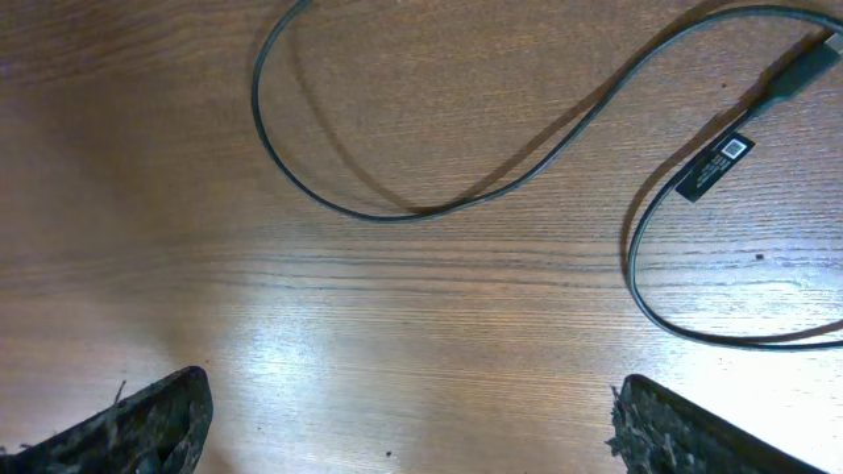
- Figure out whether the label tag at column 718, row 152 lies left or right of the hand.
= right
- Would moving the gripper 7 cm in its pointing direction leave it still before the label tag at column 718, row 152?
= yep
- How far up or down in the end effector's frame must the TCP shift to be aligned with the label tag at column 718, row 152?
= up by 2.4 cm
